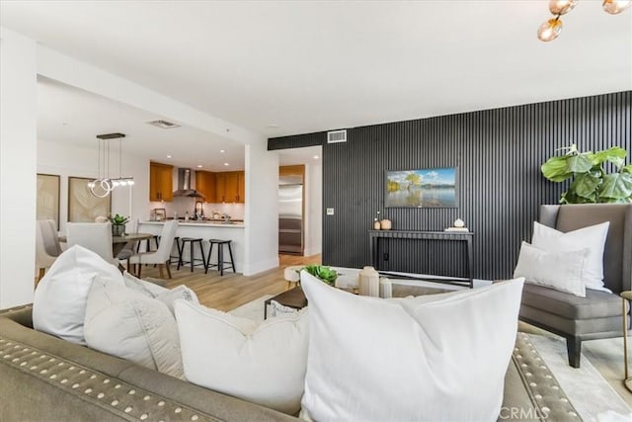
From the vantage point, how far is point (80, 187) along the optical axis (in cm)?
602

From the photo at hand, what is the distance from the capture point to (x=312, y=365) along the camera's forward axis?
66 centimetres

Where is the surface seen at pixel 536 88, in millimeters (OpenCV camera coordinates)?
(2509, -1392, 3451)

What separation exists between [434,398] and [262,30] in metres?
2.53

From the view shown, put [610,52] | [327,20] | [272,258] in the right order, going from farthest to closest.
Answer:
[272,258], [610,52], [327,20]

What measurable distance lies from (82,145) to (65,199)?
1.07 m

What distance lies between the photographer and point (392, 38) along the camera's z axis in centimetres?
241

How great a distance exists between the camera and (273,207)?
235 inches

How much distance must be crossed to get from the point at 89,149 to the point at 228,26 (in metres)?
5.51

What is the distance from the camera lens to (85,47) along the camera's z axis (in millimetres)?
2584

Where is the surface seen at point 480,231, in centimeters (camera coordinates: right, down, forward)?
(235, 30, 434)

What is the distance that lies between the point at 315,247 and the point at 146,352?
712 centimetres

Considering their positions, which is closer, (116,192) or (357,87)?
(357,87)

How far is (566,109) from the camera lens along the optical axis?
3871 mm

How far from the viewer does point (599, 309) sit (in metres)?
2.17

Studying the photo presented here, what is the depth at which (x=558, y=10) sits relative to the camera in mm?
1624

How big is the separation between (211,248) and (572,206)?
202 inches

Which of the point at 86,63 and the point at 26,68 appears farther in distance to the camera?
the point at 86,63

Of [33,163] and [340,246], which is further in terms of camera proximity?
[340,246]

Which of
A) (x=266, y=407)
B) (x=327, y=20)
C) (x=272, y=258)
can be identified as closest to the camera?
(x=266, y=407)

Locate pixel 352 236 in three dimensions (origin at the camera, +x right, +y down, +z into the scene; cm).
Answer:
(62, 44, 521)

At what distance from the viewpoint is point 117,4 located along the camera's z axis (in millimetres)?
2018

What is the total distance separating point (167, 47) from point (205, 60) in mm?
333
